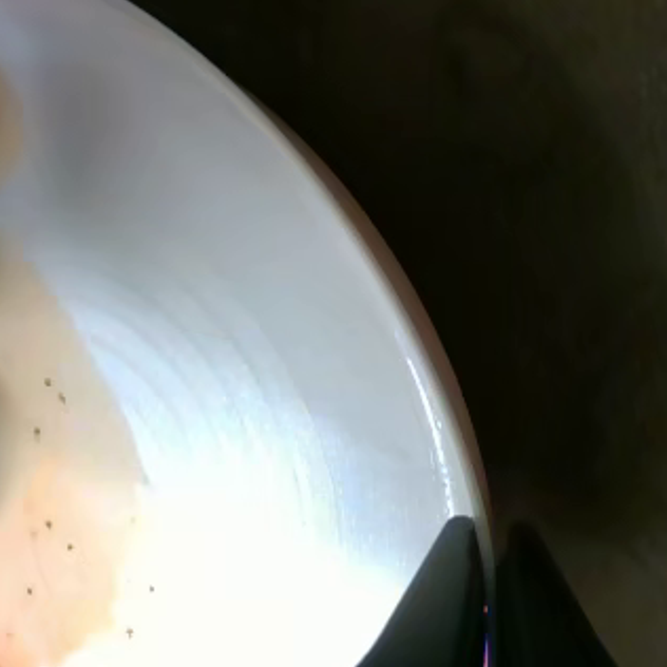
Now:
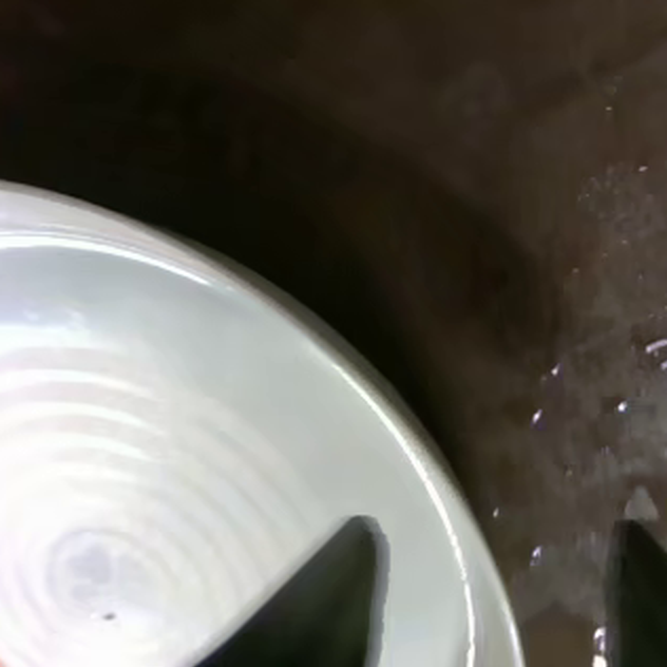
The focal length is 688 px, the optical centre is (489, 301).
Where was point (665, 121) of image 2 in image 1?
out of view
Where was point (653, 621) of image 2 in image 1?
on the gripper
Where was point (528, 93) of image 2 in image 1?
out of view
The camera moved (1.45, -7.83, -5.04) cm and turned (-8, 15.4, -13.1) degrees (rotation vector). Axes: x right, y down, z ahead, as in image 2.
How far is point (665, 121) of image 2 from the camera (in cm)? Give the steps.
Same point in image 1: out of view, so can't triangulate
Depth ~ 11.1 cm
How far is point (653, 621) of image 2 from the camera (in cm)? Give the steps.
Same point in image 1: it moves with the camera, so can't triangulate
Depth ~ 6.7 cm
